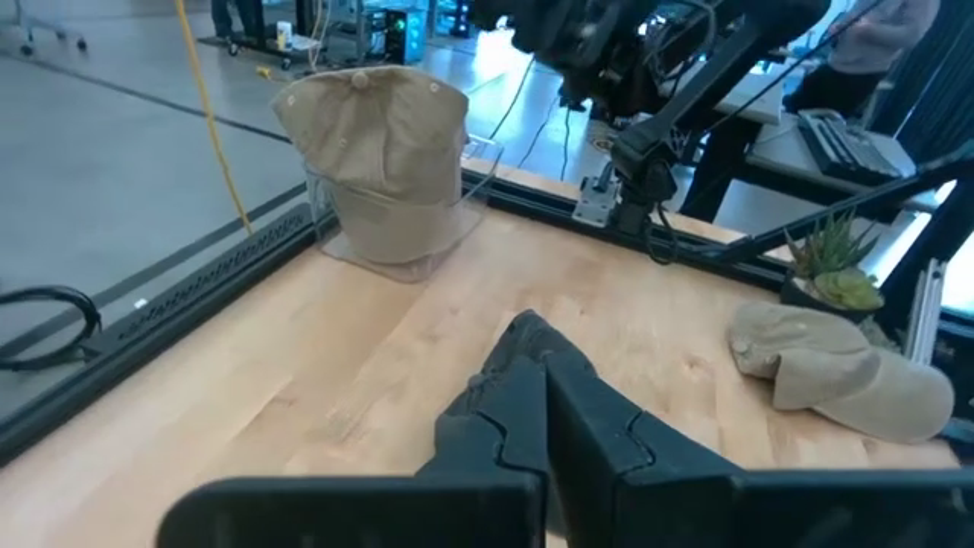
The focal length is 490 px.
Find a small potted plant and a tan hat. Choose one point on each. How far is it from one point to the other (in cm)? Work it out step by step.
Small potted plant: pixel (836, 267), depth ~ 60.5 cm
Tan hat: pixel (381, 145), depth ~ 50.6 cm
Gap across the image ~ 55.4 cm
Depth gap = 60.5 - 50.6 = 9.9 cm
Total distance = sqrt(gap across the image**2 + depth gap**2) = sqrt(55.4**2 + 9.9**2) = 56.3 cm
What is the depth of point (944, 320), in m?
0.68
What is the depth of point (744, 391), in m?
0.51
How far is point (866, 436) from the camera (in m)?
0.49
